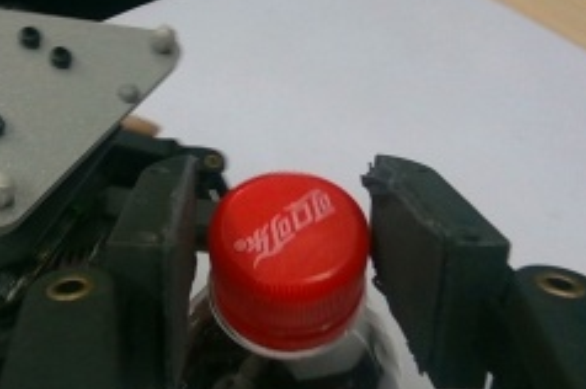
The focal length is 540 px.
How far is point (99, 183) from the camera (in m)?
0.158
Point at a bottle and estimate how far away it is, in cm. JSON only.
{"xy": [286, 387], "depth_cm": 12.5}
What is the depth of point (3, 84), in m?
0.099
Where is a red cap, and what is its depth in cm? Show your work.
Location: (286, 225)
Edge pixels: (289, 173), (289, 350)
Apparent size = 350 − 173 = 177 px
Real size ≈ 3.7 cm
Depth = focal length × real size ÷ apparent size = 540 × 3.7 ÷ 177 = 11.3 cm
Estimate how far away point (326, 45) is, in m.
0.437
